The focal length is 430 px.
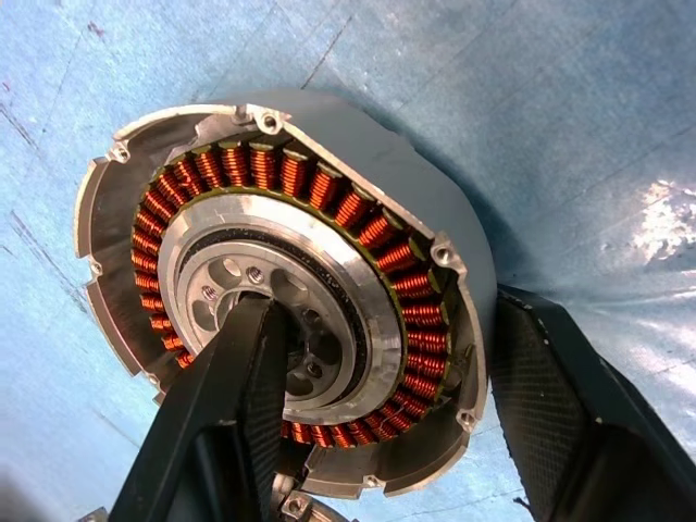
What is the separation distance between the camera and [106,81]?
11.2 centimetres

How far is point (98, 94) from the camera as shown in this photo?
0.376 feet

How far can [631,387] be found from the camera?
0.069m

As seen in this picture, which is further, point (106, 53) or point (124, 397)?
point (124, 397)

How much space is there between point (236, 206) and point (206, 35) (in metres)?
0.043

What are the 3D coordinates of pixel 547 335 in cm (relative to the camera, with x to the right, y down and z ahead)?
(3.6, 1.3, 7.8)

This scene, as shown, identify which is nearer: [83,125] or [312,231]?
[312,231]

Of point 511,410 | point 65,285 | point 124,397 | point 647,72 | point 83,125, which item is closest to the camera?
point 647,72

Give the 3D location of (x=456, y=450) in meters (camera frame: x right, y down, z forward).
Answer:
(0.023, 0.041, 0.093)

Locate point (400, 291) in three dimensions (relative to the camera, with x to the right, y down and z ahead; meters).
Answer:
(0.009, 0.005, 0.083)

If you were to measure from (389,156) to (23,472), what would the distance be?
0.368 metres

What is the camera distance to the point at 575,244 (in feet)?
0.289

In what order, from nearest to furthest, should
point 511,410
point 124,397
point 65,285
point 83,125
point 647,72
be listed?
point 647,72 → point 511,410 → point 83,125 → point 65,285 → point 124,397

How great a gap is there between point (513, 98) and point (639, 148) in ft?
0.079

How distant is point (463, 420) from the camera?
88 mm

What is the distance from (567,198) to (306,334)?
0.198 ft

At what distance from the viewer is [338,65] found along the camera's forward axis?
3.48 inches

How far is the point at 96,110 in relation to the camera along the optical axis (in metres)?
0.118

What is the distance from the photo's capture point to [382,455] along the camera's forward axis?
11.1 cm

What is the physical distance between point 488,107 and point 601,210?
0.030 m

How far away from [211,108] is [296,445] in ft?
0.296

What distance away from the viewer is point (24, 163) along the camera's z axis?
0.461ft
